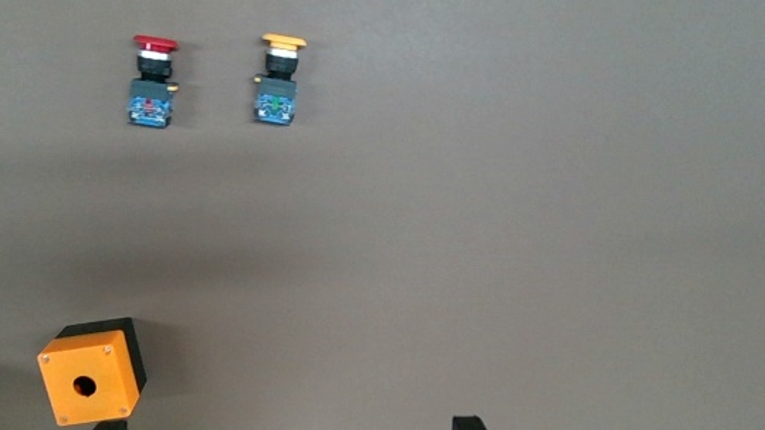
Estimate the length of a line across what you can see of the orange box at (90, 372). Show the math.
Physical size ~ 9.0 cm
Opposite edges: (44, 380), (142, 365)
Size in the image = sqrt((142 - 44)**2 + (380 - 365)**2) = 99 px
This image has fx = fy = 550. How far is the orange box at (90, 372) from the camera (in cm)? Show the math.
Depth = focal length * physical size / size in the image = 550 * 9.0 / 99 = 50.0 cm
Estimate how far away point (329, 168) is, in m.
0.54
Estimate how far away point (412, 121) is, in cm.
52.9
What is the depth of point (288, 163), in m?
0.53
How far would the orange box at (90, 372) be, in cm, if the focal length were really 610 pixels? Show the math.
Depth = focal length * physical size / size in the image = 610 * 9.0 / 99 = 55.5 cm
